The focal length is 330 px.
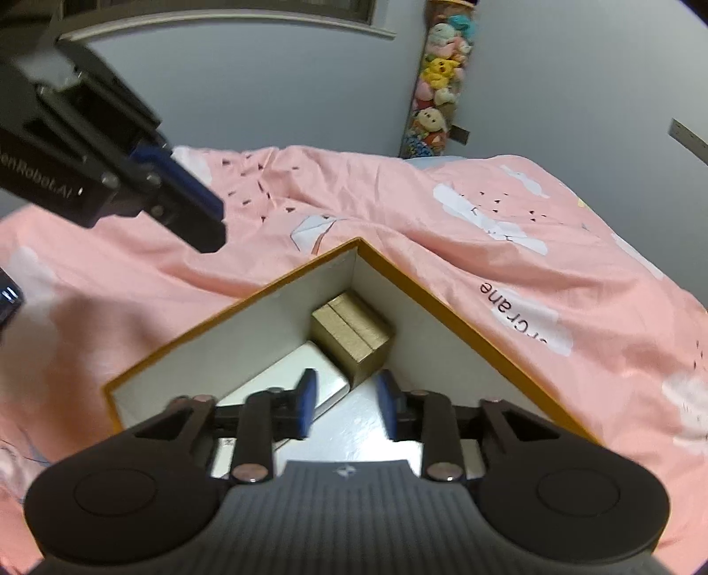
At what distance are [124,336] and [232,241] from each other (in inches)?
7.89

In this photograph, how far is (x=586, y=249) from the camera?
431 mm

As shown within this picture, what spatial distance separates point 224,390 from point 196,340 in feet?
0.240

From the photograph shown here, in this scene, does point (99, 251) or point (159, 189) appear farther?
point (99, 251)

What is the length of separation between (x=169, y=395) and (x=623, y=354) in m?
0.500

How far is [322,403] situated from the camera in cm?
25.2

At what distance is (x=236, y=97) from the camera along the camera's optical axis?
43.06 inches

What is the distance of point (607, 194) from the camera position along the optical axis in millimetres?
1236

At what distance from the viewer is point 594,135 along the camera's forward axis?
115.7 centimetres

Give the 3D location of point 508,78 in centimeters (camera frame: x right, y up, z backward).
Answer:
(85.7, 118.9, -133.8)

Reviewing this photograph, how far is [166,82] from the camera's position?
86.8cm

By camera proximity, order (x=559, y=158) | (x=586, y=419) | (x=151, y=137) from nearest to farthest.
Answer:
(x=151, y=137), (x=586, y=419), (x=559, y=158)

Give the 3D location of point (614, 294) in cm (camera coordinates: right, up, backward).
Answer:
(37.3, 0.6, -35.6)

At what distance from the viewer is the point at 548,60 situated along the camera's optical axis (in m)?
1.125

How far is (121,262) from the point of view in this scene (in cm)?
26.9

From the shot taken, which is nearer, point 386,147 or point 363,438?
point 363,438

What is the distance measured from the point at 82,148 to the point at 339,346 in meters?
0.218

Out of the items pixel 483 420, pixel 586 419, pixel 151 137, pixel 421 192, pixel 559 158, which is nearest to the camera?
pixel 483 420

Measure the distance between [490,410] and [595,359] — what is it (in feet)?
1.203

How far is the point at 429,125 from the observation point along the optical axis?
1.663m

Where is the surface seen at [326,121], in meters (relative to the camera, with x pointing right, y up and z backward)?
(-0.108, 0.868, -1.457)

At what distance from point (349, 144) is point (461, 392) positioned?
1687 mm

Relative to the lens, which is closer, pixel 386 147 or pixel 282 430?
pixel 282 430
